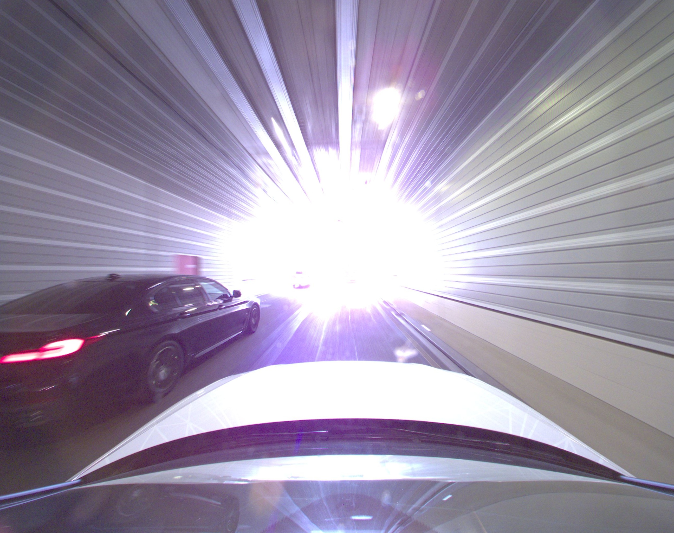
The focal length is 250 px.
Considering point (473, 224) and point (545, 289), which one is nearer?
point (545, 289)

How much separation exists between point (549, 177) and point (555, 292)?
1.51 m

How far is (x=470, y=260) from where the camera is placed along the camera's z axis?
5489 mm

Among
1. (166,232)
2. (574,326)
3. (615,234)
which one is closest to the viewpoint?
(615,234)

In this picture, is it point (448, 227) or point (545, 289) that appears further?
point (448, 227)

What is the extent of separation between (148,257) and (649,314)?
9.96 metres

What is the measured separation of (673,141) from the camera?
2093 millimetres

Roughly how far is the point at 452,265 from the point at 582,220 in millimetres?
3496

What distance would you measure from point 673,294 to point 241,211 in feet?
49.2

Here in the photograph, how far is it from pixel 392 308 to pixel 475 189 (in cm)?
533

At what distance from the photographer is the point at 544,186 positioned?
3440 millimetres

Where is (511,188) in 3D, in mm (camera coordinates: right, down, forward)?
(2764, -1227, 4114)

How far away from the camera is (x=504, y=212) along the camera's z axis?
4.29m

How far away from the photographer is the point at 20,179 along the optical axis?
4.57 meters

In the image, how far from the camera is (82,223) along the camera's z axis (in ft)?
18.4

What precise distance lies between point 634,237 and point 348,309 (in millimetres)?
7425

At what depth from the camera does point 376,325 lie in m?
6.66

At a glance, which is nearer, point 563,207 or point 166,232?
point 563,207

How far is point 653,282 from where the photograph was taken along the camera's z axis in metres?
2.26

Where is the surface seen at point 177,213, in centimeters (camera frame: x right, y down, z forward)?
(-570, -175, 875)

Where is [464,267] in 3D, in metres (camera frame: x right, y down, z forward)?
(2.79, 0.05, 5.74)

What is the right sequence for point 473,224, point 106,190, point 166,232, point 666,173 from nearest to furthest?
point 666,173 → point 473,224 → point 106,190 → point 166,232

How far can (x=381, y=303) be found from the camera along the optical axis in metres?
10.6
